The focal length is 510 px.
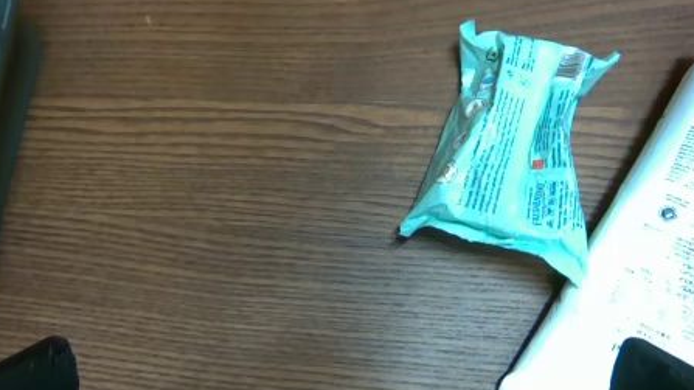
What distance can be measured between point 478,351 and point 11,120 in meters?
0.27

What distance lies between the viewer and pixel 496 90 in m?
0.24

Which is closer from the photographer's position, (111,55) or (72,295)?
(72,295)

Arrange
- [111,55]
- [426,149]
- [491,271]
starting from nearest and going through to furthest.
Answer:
[491,271] → [426,149] → [111,55]

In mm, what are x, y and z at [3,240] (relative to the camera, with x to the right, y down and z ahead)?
(-177, 23, 255)

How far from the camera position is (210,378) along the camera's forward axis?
0.747 ft

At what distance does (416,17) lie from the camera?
29.0 centimetres

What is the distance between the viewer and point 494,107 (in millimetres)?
233

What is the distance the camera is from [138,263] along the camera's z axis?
0.812 ft

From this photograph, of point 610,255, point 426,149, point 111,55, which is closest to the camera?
point 610,255

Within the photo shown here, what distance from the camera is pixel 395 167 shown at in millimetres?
258

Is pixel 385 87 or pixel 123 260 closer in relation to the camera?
pixel 123 260

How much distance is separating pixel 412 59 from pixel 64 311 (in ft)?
0.72

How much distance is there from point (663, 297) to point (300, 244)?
15.7 centimetres

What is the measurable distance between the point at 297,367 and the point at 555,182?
140 millimetres

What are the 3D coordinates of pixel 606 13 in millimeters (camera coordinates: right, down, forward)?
(147, -103, 285)

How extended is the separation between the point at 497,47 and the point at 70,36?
0.25 metres

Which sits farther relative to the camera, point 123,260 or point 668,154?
point 123,260

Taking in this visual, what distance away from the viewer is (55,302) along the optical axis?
24.3cm

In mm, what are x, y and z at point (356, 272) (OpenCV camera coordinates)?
(4, 37, 241)

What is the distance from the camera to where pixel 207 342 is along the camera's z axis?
233 millimetres

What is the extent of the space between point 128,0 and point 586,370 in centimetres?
31.6

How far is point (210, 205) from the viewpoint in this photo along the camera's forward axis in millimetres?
256
